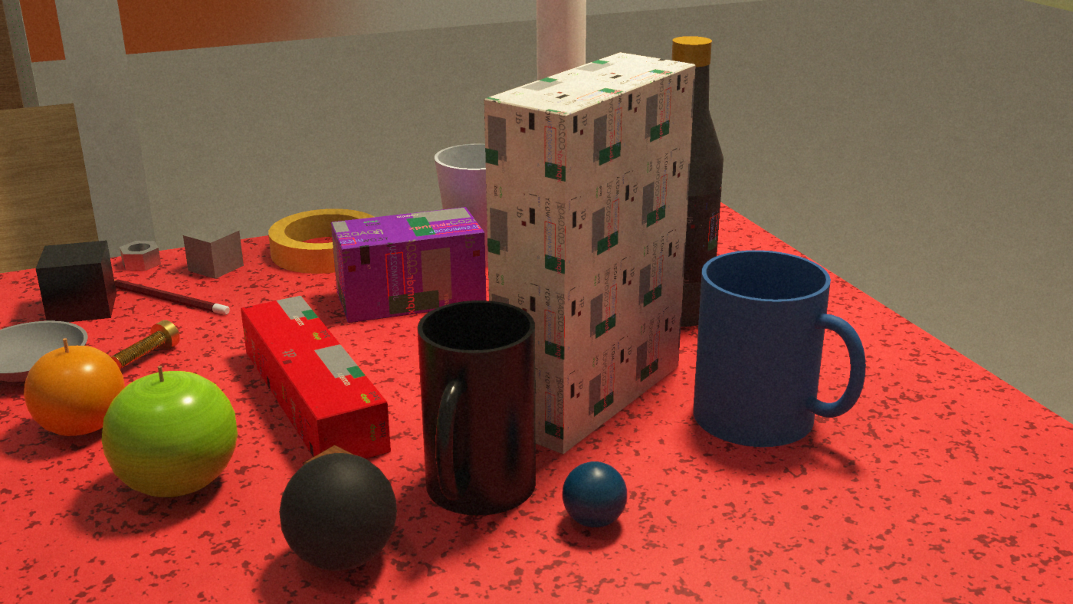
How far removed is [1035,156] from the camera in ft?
11.971

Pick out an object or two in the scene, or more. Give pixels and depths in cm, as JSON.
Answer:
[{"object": "box", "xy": [592, 231], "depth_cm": 72.2}]

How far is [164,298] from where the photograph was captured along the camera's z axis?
98.9 centimetres

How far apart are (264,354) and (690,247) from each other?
343 mm

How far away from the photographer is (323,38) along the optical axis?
5288 mm

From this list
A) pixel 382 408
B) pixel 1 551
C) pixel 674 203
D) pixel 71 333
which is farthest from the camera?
pixel 71 333

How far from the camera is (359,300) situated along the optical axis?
3.094ft

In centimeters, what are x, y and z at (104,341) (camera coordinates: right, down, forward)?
(-35.2, 3.2, 92.1)

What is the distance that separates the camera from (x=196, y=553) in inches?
26.44

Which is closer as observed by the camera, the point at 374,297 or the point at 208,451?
the point at 208,451

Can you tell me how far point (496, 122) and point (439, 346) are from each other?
14.6 cm

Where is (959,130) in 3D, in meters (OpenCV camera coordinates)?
(1.465, -0.593, 3.913)

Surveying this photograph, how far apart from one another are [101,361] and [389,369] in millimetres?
210

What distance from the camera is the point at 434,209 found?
3.234 meters

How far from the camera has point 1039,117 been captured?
405.4 cm

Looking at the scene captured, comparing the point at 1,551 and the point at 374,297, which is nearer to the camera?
the point at 1,551

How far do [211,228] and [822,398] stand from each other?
0.573 m

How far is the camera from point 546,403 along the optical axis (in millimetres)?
758
